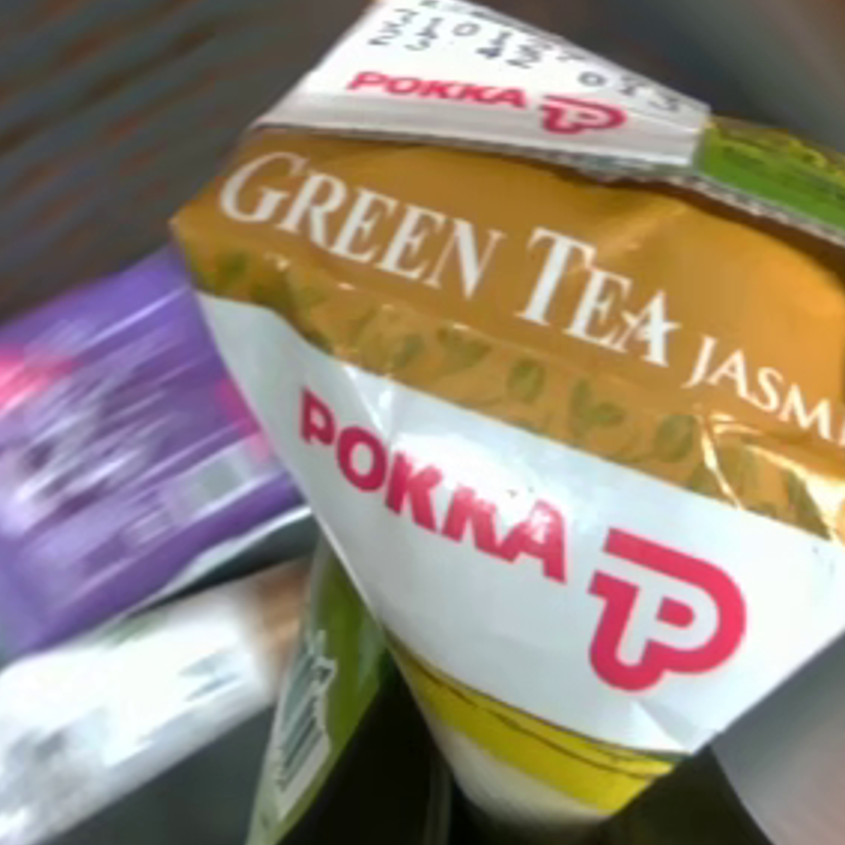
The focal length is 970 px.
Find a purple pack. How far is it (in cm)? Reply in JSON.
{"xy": [88, 476], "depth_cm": 35.7}
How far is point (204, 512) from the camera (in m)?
0.365
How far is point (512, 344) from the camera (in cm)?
6.5
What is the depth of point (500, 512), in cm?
6.4
